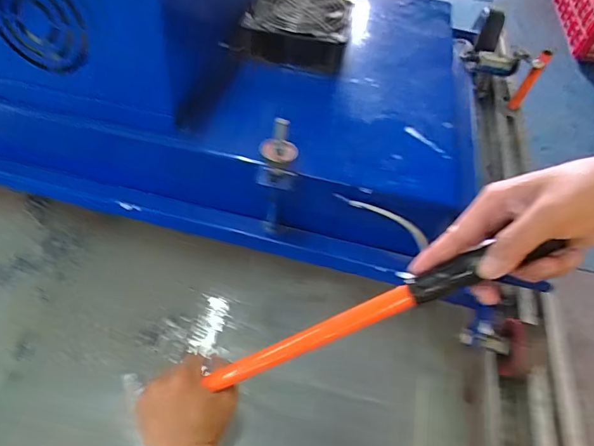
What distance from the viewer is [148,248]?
60.0 centimetres

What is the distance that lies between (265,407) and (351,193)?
263 mm

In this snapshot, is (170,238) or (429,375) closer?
(429,375)

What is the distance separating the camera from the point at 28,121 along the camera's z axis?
0.527 m

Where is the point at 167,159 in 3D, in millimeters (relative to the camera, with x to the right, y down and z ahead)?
(-158, -77, 515)

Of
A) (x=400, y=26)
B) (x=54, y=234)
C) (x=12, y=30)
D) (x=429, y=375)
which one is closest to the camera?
(x=12, y=30)

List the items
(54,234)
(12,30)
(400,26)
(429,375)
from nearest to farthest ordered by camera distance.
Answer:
(12,30), (429,375), (54,234), (400,26)

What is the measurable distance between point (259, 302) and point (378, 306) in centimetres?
24.8

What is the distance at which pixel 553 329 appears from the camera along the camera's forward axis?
1.772ft

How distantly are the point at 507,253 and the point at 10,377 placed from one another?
529 millimetres

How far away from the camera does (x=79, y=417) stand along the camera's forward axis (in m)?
0.454

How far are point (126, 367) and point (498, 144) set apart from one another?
80.2cm

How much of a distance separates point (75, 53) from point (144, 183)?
0.555 ft

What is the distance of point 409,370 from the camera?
0.530m

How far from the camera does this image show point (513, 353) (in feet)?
1.737

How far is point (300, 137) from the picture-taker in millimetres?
517

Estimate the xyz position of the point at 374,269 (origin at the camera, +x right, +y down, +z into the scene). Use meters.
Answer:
(0.096, 0.058, 0.540)

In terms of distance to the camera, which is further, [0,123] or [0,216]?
[0,216]

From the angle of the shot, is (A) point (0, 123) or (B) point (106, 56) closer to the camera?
(B) point (106, 56)

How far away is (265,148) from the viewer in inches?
17.50

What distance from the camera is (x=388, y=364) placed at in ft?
1.746

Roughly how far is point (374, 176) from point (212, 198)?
0.676ft

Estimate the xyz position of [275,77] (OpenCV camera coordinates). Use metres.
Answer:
(-0.032, -0.207, 0.620)
